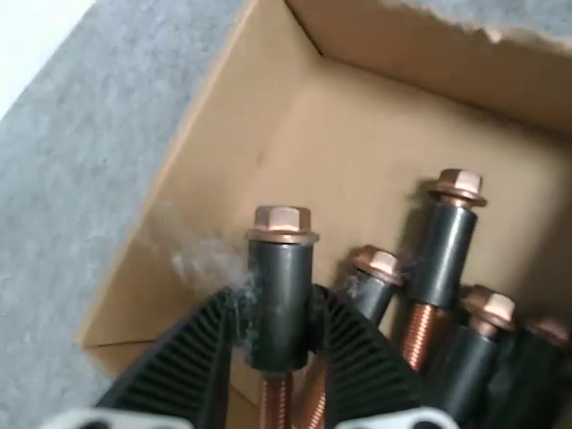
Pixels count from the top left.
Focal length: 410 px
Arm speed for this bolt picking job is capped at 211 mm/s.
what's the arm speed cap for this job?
The arm speed is capped at 211 mm/s.

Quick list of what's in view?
Copper-coloured bolts with dark sleeves, a cardboard box, black gripper fingers and a grey speckled surface.

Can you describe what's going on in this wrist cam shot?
The view looks into an open cardboard box sitting on a grey speckled surface. Several copper-coloured hex-head bolts with dark sleeves are in the box, and one is upright between the black gripper fingers in the foreground.

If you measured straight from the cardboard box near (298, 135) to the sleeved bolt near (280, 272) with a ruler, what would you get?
9.6 cm

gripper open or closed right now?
Closed around a sleeved bolt

